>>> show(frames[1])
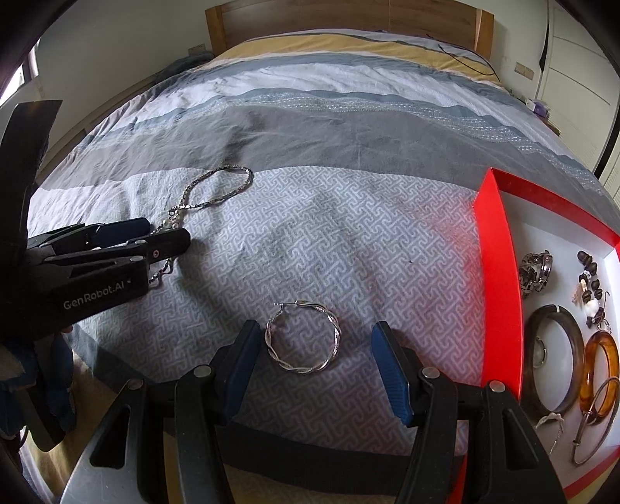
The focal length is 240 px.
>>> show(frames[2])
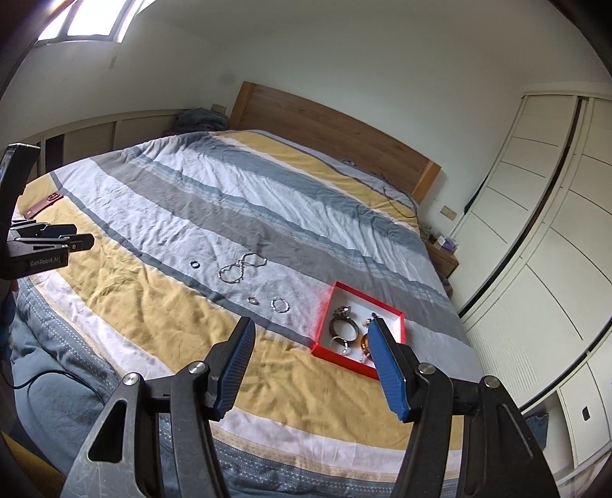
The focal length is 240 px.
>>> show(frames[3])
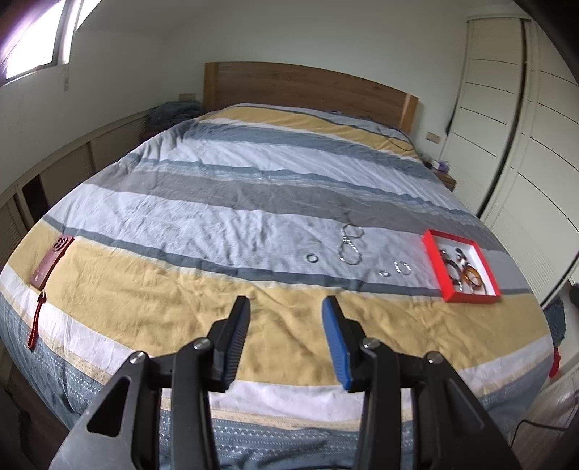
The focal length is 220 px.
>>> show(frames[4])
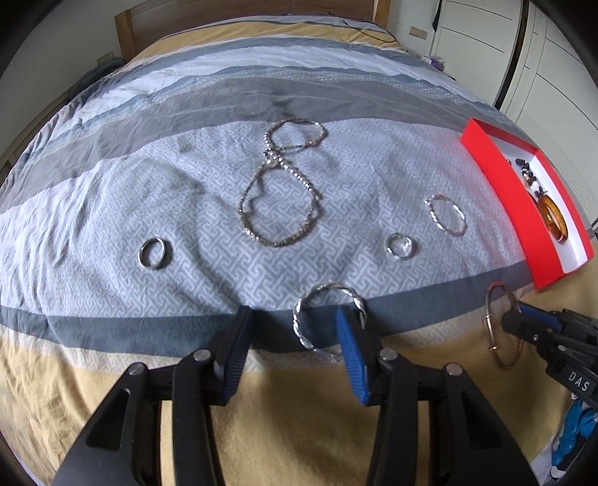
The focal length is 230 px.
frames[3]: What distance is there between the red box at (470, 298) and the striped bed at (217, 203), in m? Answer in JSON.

{"value_m": 0.653}

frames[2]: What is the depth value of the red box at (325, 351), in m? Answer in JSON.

{"value_m": 0.426}

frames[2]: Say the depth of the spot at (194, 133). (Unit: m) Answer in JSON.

{"value_m": 1.210}

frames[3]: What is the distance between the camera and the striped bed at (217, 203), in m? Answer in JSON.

{"value_m": 0.527}

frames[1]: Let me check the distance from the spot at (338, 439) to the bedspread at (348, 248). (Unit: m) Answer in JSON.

{"value_m": 0.103}

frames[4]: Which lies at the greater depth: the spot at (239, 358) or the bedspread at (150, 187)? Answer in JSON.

{"value": "bedspread at (150, 187)"}

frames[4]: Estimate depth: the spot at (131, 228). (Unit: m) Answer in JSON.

{"value_m": 0.130}

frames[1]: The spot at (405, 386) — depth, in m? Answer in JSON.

{"value_m": 0.069}

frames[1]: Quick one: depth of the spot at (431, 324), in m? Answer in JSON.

{"value_m": 0.110}

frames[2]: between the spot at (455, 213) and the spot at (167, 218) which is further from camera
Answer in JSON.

{"value": "spot at (455, 213)"}

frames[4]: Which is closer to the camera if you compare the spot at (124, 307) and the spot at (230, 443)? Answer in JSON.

{"value": "spot at (230, 443)"}

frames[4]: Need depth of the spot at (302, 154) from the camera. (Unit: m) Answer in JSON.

{"value_m": 0.174}

